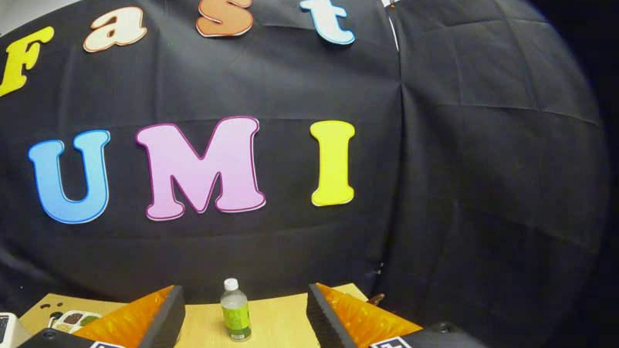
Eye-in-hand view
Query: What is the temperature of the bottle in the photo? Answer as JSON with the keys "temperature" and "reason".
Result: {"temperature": null, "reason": "I can't tell the bottle's temperature from a photo."}
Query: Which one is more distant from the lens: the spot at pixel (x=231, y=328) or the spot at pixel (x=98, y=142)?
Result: The spot at pixel (x=98, y=142)
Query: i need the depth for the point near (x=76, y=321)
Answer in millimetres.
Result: About 344 millimeters
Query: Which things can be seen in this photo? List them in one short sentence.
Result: There are colourful letters, a black cloth backdrop, a bottle with a green label, a light wooden tabletop, and two orange-and-black gripper fingers.
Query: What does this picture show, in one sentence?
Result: A gripper with orange-and-black fingers faces a bottle on a light wooden table, in front of a black cloth with colourful letters spelling "Fast UMI".
